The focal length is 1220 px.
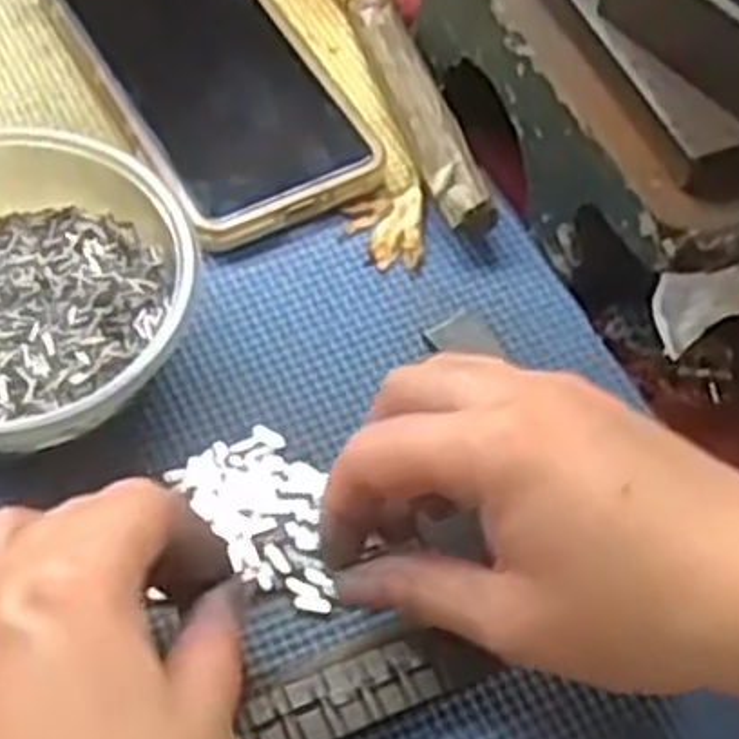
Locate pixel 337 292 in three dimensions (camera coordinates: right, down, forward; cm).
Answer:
(-1.1, -2.6, 42.2)

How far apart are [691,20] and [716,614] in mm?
178

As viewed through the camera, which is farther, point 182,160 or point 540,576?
point 182,160

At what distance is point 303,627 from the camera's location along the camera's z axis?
0.348 m

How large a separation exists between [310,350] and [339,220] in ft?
0.186

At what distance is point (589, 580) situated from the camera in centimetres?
28.4

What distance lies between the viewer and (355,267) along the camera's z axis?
427mm

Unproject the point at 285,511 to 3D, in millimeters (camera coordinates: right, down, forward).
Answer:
(-26, 43, 367)

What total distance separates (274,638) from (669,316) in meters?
0.165

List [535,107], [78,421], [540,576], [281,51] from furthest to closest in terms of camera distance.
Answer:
1. [281,51]
2. [535,107]
3. [78,421]
4. [540,576]

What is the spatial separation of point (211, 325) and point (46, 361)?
63 mm

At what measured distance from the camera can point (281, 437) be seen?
1.253ft

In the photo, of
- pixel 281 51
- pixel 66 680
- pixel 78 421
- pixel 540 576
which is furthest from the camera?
pixel 281 51

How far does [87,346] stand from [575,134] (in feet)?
0.543

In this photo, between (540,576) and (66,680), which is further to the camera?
(540,576)

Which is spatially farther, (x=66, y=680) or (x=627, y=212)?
(x=627, y=212)

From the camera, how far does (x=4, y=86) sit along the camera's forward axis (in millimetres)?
468

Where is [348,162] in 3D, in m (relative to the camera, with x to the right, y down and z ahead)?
(-0.008, -0.074, 0.441)

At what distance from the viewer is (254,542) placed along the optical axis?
35.9 cm

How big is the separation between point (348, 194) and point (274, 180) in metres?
0.027

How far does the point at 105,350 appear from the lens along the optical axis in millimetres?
370

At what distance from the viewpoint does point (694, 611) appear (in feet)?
0.922

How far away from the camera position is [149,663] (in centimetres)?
26.5
